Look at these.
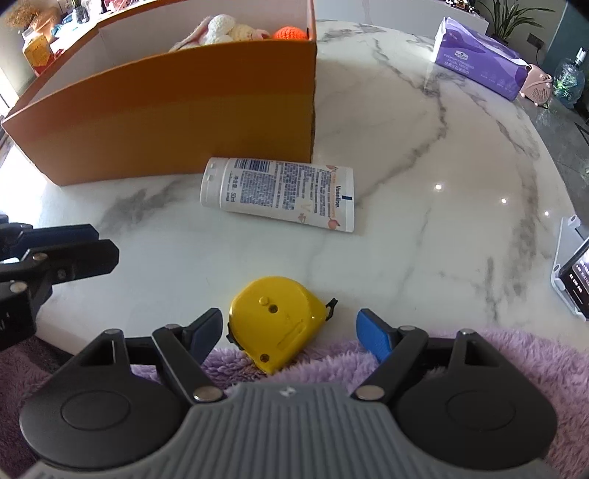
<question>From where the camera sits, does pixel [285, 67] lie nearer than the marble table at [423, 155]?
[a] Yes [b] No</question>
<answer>a</answer>
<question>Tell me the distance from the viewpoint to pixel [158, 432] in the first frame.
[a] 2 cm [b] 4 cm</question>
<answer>b</answer>
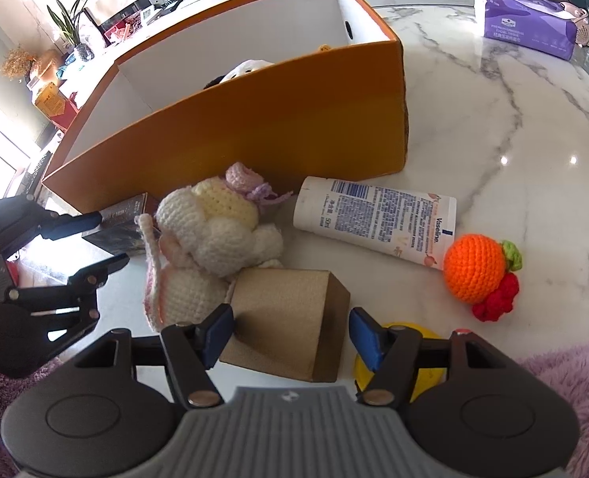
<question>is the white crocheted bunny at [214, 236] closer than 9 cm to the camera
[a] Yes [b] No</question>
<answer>b</answer>
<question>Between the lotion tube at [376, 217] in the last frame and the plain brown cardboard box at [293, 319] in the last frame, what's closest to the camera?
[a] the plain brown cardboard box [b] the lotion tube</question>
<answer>a</answer>
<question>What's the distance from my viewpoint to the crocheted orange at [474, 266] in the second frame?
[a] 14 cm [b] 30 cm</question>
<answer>a</answer>
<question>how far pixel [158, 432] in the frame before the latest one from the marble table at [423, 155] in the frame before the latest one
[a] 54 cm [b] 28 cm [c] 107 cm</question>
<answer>b</answer>
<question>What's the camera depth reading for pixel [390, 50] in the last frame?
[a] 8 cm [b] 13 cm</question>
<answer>b</answer>
